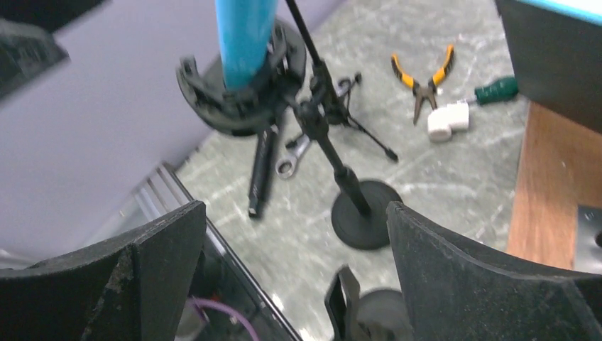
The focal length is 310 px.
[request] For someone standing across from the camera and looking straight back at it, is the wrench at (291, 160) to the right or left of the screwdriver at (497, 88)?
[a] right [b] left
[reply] [a] right
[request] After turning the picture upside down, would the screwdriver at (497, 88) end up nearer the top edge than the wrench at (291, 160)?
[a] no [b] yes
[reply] [a] no
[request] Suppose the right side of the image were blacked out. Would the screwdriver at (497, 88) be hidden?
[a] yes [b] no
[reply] [a] yes
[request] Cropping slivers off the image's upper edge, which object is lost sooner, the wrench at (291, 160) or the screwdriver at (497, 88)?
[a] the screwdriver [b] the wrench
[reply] [a] the screwdriver
